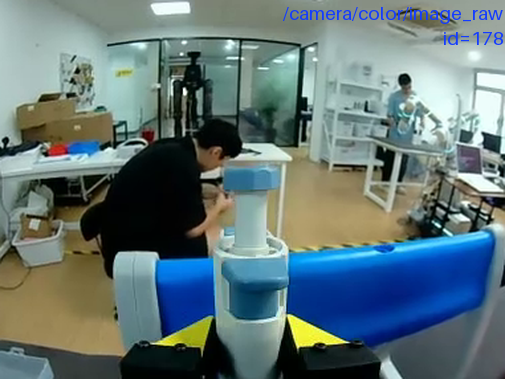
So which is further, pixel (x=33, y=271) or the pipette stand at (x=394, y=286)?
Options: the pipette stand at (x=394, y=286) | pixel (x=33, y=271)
pixel (x=33, y=271)
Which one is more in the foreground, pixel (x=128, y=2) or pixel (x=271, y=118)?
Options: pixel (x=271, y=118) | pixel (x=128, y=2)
pixel (x=128, y=2)
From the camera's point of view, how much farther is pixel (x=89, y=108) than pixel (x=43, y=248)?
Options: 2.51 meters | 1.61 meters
2.51 meters
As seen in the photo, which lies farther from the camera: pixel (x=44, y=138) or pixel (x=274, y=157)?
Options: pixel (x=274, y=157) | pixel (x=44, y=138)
pixel (x=44, y=138)
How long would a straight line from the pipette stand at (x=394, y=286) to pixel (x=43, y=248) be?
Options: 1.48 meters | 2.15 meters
2.15 meters
